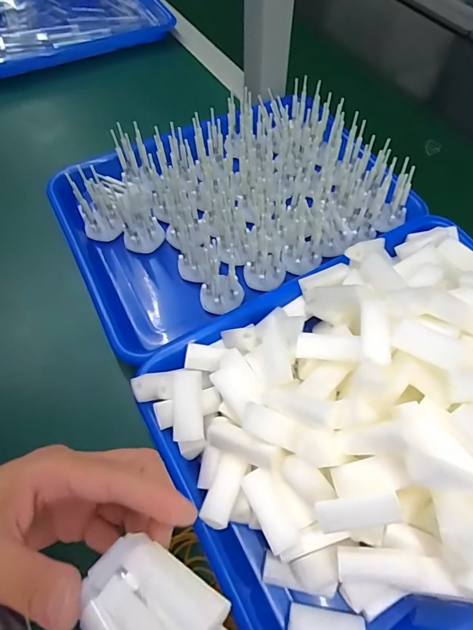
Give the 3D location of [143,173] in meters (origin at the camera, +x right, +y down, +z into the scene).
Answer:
(-0.100, -0.156, 0.429)

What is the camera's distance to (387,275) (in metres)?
0.293

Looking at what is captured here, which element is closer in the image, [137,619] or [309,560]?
[137,619]

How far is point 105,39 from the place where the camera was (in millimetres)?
574

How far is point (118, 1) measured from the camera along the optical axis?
63.1 centimetres

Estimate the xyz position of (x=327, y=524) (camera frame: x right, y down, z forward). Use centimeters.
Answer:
(5.3, 11.8, 23.3)

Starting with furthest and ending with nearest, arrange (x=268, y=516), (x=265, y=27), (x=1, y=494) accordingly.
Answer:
(x=265, y=27) > (x=268, y=516) > (x=1, y=494)

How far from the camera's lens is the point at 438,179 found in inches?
52.65

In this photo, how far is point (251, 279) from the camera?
0.372 meters

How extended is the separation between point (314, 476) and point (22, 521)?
0.507 ft

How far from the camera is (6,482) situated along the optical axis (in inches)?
8.17

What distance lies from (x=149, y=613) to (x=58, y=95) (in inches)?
24.32

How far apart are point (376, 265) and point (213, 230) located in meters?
0.172

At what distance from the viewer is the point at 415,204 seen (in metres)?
0.389

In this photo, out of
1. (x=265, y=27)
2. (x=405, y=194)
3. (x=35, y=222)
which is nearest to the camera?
(x=405, y=194)

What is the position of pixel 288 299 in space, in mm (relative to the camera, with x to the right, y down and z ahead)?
(46, -15, 342)

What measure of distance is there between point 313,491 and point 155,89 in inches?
23.68

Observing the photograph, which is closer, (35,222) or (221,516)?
(221,516)

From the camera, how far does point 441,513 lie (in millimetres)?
214

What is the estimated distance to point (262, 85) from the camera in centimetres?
46.7

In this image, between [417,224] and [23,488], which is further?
[417,224]

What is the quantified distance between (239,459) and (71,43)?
65.6 centimetres

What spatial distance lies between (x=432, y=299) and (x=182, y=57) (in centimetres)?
56.0
